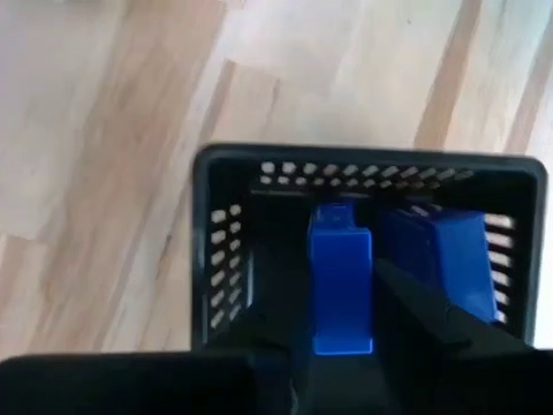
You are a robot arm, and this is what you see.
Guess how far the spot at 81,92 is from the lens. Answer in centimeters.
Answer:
15.7 cm
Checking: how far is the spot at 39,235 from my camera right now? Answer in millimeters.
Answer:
160 mm
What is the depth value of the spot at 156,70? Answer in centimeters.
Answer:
15.8 cm
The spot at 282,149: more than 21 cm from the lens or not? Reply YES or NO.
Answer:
NO
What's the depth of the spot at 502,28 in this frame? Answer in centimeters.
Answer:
16.4 cm
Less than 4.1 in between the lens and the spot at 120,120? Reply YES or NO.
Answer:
NO
